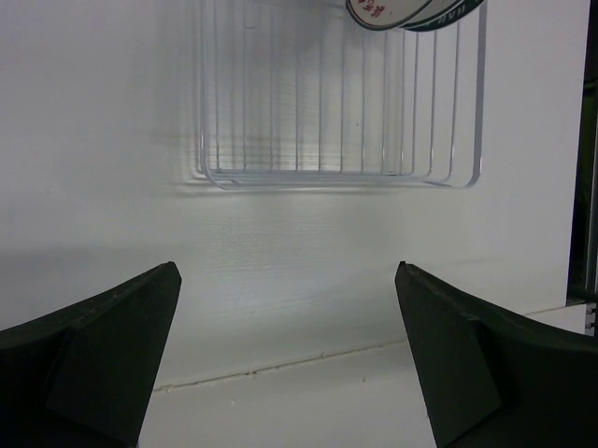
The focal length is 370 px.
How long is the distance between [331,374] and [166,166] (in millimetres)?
333

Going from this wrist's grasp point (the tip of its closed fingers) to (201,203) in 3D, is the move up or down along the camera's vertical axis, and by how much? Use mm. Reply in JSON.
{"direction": "up", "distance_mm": 41}

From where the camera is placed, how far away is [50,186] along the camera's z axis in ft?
1.121

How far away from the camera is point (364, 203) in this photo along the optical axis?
48.9 cm

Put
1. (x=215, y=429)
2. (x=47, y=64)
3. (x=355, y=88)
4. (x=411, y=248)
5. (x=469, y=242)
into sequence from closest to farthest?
1. (x=47, y=64)
2. (x=215, y=429)
3. (x=355, y=88)
4. (x=411, y=248)
5. (x=469, y=242)

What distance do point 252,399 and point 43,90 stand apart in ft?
1.297

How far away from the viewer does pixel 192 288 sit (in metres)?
0.405

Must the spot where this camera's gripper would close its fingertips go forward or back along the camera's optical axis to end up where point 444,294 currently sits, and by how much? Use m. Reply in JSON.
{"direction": "back", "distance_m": 0.046}

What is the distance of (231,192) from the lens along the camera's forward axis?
413 millimetres

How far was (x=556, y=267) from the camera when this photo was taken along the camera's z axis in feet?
2.216

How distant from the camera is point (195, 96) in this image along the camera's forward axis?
39.0 centimetres

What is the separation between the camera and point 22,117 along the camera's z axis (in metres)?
0.329

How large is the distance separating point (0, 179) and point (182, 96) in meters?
0.183

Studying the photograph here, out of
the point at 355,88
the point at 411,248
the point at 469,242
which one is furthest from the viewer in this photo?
the point at 469,242

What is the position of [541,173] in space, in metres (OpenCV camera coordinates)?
(0.419, -0.090, 0.637)

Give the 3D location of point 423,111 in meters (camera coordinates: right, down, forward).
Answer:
(0.172, -0.160, 0.517)

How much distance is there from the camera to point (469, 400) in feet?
0.279

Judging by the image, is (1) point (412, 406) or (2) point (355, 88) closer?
(2) point (355, 88)

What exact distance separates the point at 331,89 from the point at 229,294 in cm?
27.9

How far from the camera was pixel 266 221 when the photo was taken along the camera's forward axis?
43.4 centimetres

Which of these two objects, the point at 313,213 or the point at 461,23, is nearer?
the point at 313,213

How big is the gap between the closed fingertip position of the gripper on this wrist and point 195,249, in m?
0.277

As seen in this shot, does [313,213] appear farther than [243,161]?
Yes

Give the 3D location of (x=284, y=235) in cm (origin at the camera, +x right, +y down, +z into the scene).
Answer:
(-2.2, 1.4, 44.5)

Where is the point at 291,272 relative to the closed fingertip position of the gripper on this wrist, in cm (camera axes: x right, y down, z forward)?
(-0.6, 4.0, 30.3)

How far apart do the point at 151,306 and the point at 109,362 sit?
28 mm

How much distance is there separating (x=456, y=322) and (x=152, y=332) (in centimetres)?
9.4
